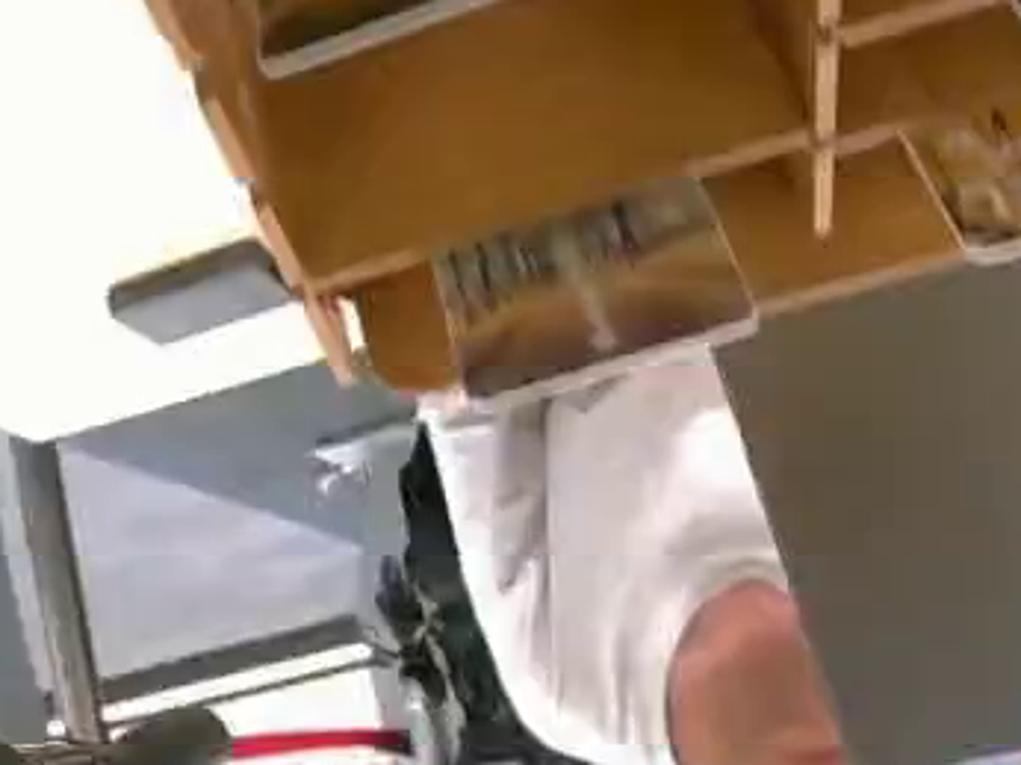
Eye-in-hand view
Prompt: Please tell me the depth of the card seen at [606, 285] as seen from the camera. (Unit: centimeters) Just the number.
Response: 24.1

